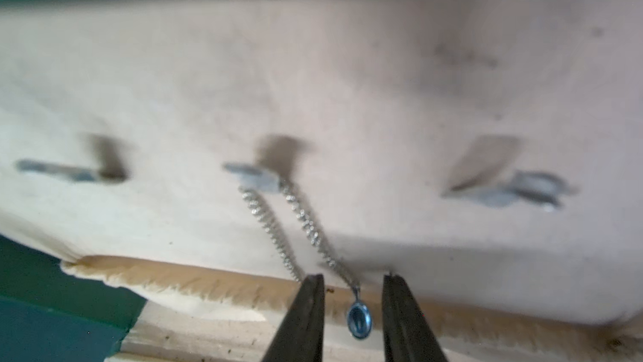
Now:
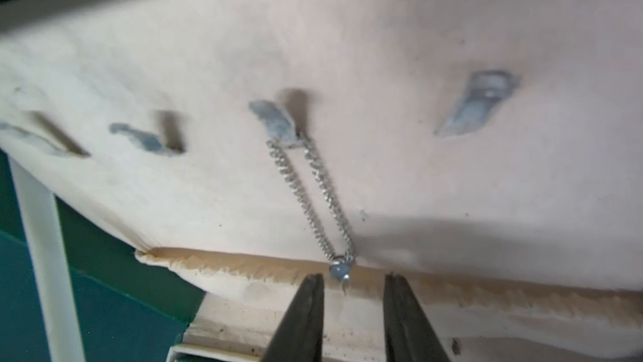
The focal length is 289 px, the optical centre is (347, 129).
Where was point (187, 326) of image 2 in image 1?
[126, 333]
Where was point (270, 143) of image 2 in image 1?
[244, 189]
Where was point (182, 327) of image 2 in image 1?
[119, 334]
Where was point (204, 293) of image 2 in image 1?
[146, 300]
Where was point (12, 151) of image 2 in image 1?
out of view
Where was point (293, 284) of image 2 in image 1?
[256, 309]
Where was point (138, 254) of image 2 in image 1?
[65, 265]
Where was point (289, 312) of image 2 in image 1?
on the gripper
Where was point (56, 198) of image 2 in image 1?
out of view
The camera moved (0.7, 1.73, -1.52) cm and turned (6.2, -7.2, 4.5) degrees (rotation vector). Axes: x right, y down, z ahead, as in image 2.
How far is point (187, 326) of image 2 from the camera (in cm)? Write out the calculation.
In image 1: (126, 333)
Lens distortion: small, but non-square pixels can throw off triangulation
Estimated depth ≈ 16.8 cm
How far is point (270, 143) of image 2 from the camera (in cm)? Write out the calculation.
In image 1: (244, 189)
Lens distortion: small
With the camera's turn undone = (244, 189) rotated by (-6.2, 7.2, -4.5) degrees = (287, 226)
Shift in y = 226 - 143 = 83 px
Pixels from centre = 226 - 129 = 97 px
Depth = (focal length × move down - pixels from centre × move ahead) / shift = (289 × 1.73 - 97 × (-1.52)) / 83 = (499.97 - (-147.44)) / 83 = 647.41 / 83 = 7.8 cm
